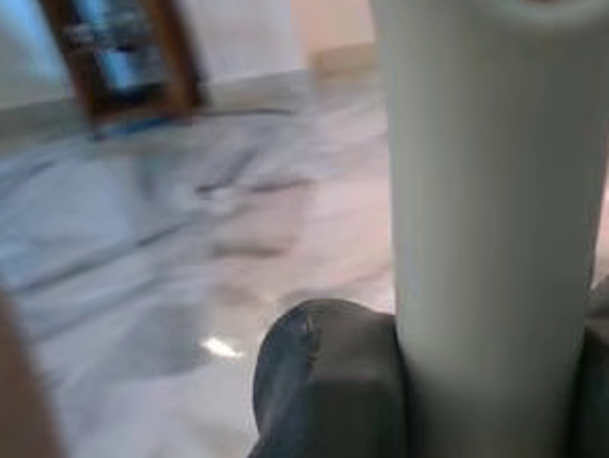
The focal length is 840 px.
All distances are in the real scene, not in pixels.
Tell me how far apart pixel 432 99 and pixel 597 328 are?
0.113ft

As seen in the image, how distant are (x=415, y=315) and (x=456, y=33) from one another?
0.030 metres

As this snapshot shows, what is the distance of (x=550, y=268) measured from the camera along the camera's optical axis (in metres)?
0.076

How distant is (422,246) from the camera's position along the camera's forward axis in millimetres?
78

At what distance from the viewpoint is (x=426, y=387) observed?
8.4 cm

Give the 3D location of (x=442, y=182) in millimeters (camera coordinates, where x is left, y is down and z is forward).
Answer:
(-12, -4, 73)

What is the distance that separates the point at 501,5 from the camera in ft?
0.204

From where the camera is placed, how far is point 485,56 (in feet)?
0.211

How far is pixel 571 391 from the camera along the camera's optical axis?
0.278ft

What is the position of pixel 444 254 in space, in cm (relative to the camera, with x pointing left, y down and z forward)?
(-1.3, 0.2, 7.7)

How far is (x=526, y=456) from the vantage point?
85 mm

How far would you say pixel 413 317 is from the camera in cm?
8.2

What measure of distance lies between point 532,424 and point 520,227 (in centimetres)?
2.3

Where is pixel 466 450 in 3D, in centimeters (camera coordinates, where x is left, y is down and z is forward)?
(-1.7, 2.3, 8.4)

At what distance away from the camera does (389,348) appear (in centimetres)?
8.7
